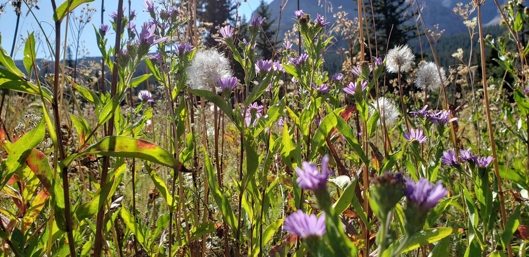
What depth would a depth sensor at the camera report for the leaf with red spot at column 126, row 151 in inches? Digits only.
12.1
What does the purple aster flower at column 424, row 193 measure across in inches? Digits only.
1.2
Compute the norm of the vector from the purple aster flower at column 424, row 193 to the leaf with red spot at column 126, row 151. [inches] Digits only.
9.1
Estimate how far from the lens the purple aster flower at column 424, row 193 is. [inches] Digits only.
8.8
